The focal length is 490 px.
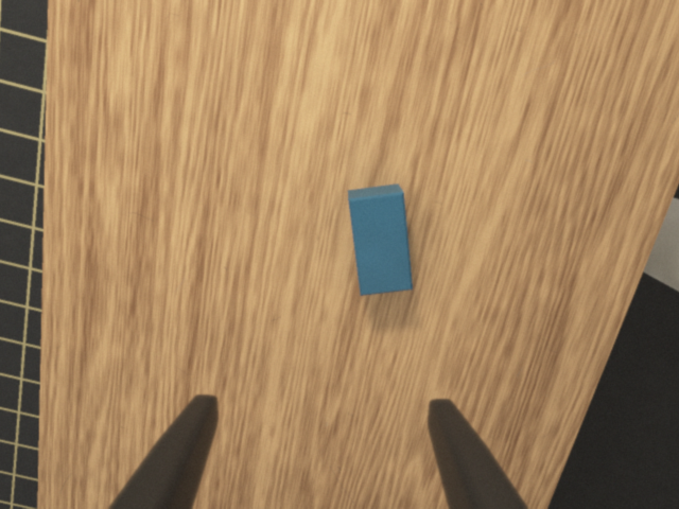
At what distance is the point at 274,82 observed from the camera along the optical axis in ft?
0.949

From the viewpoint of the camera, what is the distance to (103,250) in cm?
32.0

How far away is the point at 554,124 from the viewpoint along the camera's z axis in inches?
11.64

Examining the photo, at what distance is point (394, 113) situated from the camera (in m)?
0.294

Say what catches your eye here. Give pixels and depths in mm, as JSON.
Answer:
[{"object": "block", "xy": [380, 239], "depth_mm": 283}]

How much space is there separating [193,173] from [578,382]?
0.978 ft

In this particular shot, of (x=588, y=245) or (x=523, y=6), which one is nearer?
(x=523, y=6)

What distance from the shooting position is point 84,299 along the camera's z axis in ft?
1.085

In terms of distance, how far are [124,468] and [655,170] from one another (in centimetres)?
42.3

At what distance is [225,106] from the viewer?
29.3 cm

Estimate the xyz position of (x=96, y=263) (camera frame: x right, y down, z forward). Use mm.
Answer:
(-163, 6, 323)

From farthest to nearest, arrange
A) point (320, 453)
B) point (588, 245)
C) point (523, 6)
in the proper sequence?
1. point (320, 453)
2. point (588, 245)
3. point (523, 6)

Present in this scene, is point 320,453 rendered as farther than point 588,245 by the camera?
Yes

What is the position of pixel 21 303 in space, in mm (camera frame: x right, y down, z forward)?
(-219, 34, 332)

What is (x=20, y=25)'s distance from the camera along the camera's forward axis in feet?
0.923

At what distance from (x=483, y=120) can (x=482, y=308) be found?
0.401 ft

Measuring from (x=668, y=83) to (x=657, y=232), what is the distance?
0.090 metres

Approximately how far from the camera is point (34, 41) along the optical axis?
284 millimetres
